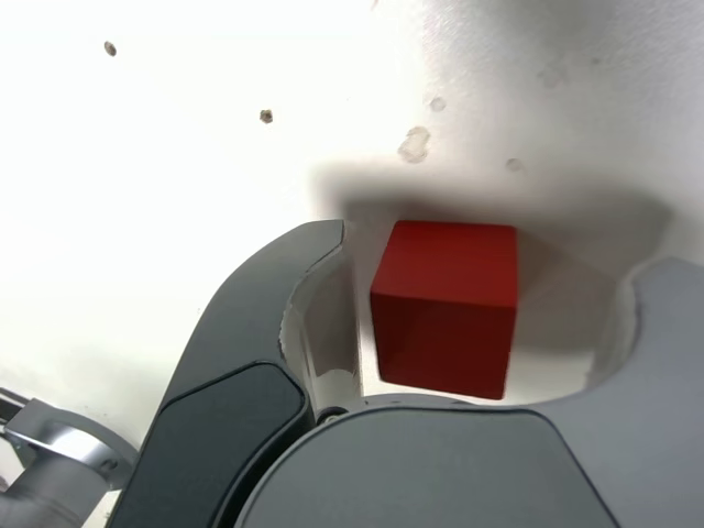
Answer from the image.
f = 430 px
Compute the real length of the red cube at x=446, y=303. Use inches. The maximum extent of the red cube at x=446, y=303 is roughly 2.1 in.
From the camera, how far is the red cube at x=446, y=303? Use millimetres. Seen from the camera, the red cube at x=446, y=303 lies at a depth of 111 mm.
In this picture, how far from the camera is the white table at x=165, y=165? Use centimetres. The camera is separated from the white table at x=165, y=165 by 16.7 cm.
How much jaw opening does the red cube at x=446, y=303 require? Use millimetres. Width-wise, the red cube at x=446, y=303 comes in at 38 mm.
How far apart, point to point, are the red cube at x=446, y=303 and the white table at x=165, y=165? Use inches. The direct distance between the red cube at x=446, y=303 and the white table at x=165, y=165 works out to 4.8 in.
